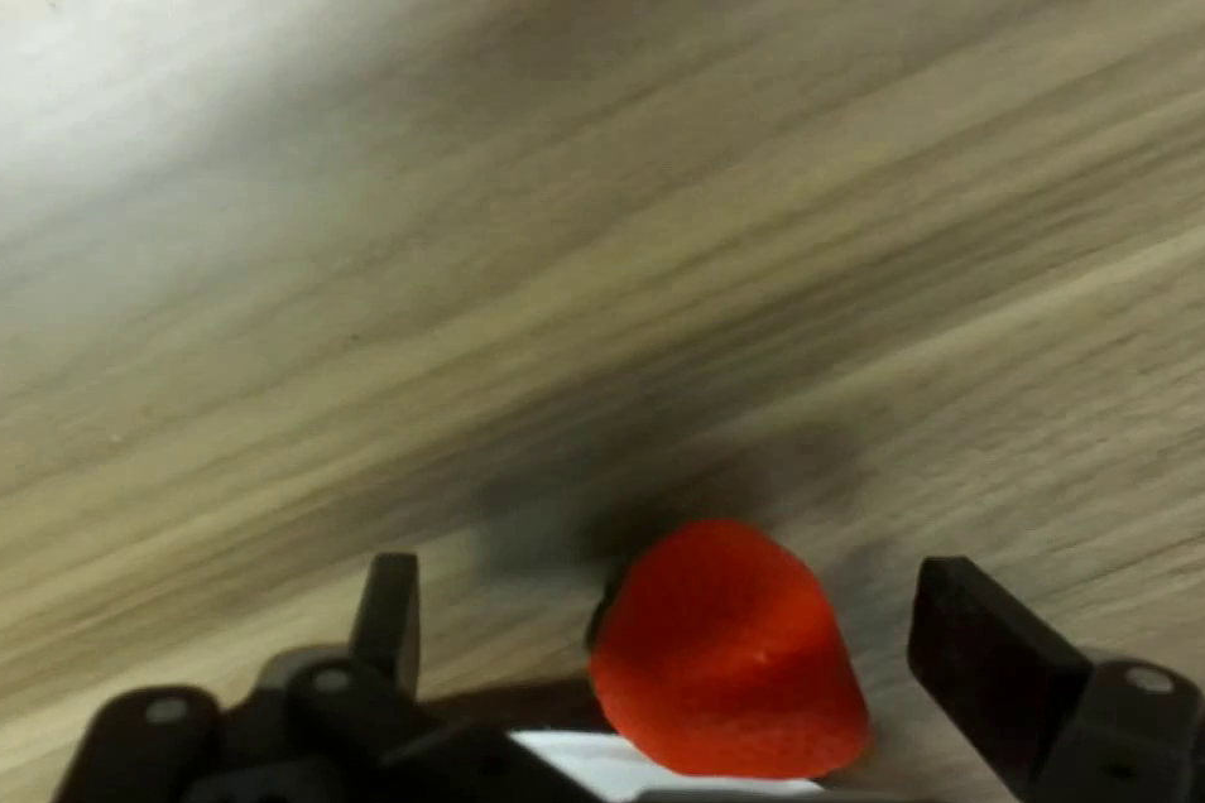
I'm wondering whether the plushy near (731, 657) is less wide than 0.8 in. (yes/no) No
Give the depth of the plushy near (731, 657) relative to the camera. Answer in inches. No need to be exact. 6
